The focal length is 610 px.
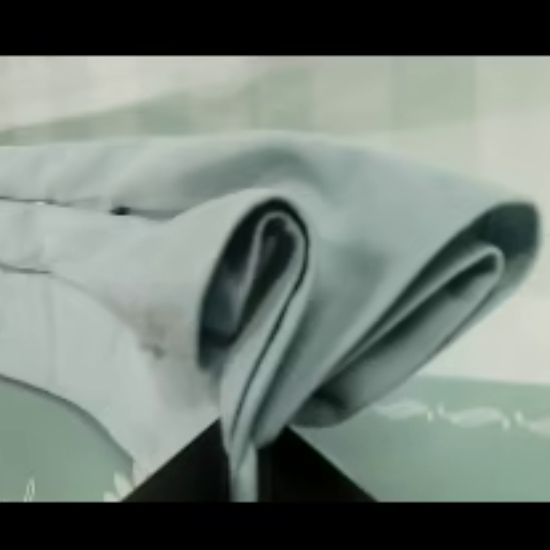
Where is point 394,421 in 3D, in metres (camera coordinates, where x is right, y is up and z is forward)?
(0.061, -0.075, 0.311)

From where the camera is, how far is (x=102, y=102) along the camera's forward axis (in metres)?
0.387

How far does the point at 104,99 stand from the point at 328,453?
0.254 meters

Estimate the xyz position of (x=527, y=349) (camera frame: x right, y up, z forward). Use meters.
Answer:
(0.110, -0.033, 0.273)

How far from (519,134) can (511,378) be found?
106 millimetres

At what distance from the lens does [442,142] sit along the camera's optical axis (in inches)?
10.94

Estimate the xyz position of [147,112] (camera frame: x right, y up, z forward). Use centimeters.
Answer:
(-7.7, 9.7, 36.9)

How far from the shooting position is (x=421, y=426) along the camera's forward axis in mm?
304

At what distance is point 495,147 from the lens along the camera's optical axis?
0.874ft

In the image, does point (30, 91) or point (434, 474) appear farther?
point (30, 91)

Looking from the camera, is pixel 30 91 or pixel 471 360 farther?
pixel 30 91

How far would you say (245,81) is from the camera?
0.332m

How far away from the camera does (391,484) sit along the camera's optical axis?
0.313 metres

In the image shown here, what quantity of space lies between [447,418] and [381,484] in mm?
53

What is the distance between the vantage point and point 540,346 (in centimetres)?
27.0

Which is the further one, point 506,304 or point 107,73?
point 107,73

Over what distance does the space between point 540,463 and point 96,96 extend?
1.065ft

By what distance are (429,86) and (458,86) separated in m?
0.013

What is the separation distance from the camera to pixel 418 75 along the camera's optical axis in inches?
11.08

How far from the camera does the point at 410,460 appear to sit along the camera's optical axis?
30.8 centimetres

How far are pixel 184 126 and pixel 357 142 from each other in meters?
0.109
